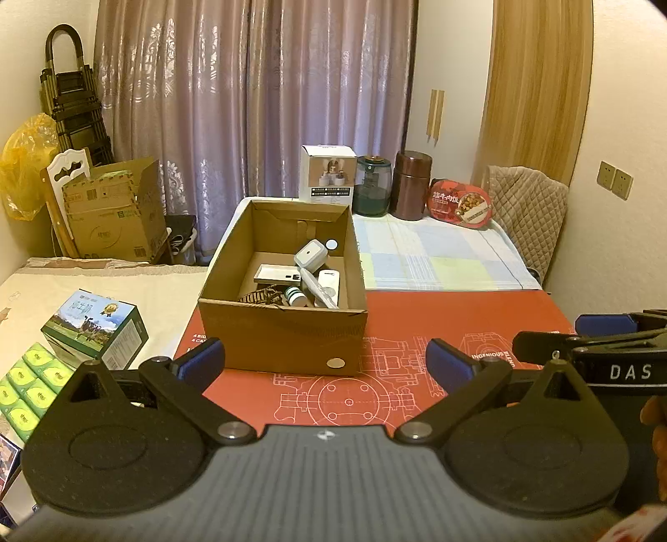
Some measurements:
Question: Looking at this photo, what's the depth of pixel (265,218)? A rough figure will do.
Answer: 26 in.

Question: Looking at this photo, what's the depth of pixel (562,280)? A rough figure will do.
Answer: 40 in.

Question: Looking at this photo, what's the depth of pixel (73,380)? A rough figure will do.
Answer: 3 in.

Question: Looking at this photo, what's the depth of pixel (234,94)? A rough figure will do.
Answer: 57 in.

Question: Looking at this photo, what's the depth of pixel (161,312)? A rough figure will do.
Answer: 34 in.

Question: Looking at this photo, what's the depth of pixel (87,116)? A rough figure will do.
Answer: 51 in.

